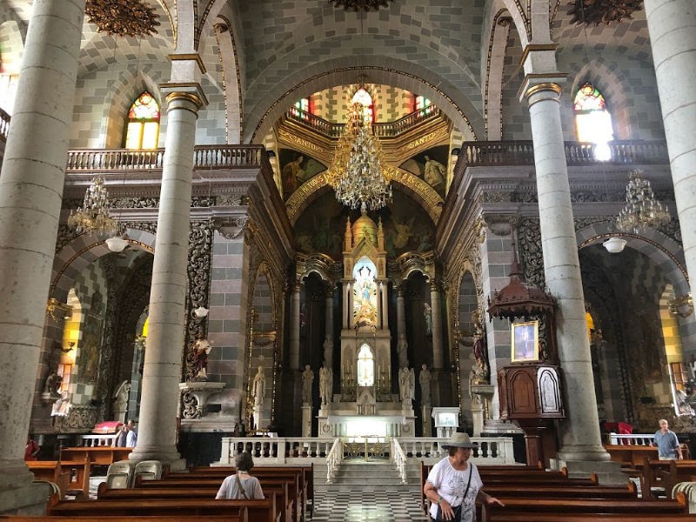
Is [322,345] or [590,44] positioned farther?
[322,345]

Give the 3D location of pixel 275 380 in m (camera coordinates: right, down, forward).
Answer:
(-2.46, 4.05, 19.83)

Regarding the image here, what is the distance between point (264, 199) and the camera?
52.8ft

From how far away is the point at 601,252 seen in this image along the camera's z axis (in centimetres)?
1952

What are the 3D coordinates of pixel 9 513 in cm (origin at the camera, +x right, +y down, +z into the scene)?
(-261, 195, 452)

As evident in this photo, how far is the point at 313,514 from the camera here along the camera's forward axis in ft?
27.4

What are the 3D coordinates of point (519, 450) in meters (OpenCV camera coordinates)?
(3.75, 4.13, 12.77)

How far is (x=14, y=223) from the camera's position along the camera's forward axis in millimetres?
5121

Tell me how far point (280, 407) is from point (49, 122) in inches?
662

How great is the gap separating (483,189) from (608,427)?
8.28 meters

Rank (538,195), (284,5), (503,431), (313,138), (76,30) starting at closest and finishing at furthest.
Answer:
1. (76,30)
2. (538,195)
3. (503,431)
4. (284,5)
5. (313,138)

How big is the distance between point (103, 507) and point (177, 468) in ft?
15.0

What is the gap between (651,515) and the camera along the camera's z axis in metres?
4.30

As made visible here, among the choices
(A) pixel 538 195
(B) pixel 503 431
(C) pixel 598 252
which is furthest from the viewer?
(C) pixel 598 252

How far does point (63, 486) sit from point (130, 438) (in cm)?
573

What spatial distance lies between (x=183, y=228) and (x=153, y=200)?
5697 mm

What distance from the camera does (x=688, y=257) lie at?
17.9 ft

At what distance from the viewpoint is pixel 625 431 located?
16391mm

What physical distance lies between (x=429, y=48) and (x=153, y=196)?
28.2 feet

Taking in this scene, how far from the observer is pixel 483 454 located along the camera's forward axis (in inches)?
494

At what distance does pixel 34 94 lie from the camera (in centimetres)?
553

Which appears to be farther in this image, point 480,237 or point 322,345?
point 322,345

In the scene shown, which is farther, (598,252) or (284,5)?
(598,252)
